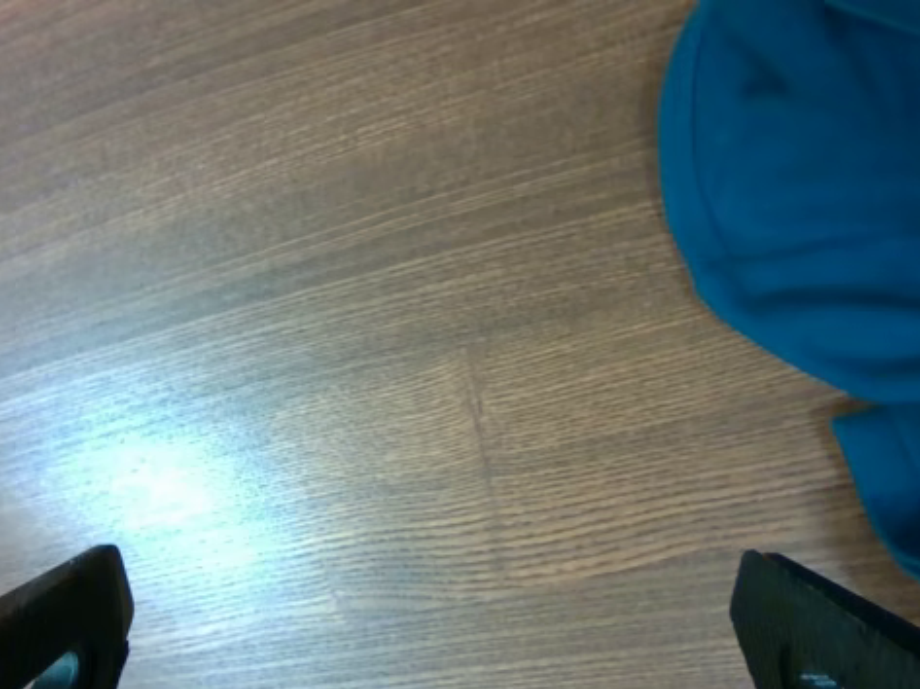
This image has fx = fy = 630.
[INFO] fingertips to the blue shirt at 868,115 (cm): 23.8
